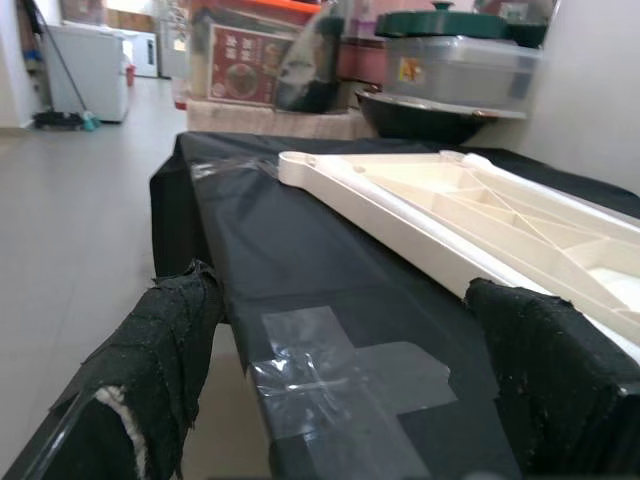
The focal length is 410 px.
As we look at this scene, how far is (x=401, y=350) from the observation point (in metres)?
0.276

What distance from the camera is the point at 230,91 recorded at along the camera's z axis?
1.085 metres

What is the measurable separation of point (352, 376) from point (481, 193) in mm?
398

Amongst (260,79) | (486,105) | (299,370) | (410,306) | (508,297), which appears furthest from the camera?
(260,79)

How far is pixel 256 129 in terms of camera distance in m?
1.112

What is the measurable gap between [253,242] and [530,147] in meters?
0.813

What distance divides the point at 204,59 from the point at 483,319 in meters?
1.119

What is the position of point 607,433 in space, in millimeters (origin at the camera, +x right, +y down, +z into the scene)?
(43, 29, 61)

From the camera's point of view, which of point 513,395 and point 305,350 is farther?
point 305,350

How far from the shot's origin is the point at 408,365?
0.264m

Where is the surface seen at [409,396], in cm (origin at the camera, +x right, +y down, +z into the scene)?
(5.2, 9.3, 24.0)

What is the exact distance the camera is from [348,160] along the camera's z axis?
582 millimetres

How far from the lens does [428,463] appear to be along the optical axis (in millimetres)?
199

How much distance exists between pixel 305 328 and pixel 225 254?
0.393 feet

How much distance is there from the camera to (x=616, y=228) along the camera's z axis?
46.4 cm

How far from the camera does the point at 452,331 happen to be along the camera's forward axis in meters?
0.302

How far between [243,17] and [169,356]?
1.118 metres

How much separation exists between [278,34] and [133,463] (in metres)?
1.141

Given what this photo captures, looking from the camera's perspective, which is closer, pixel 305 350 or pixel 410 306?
pixel 305 350

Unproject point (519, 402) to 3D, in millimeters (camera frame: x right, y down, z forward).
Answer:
(40, 33, 81)

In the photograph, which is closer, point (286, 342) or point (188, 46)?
point (286, 342)

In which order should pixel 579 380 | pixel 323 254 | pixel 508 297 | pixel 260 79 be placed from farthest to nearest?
1. pixel 260 79
2. pixel 323 254
3. pixel 508 297
4. pixel 579 380

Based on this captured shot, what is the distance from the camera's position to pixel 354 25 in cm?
115.8
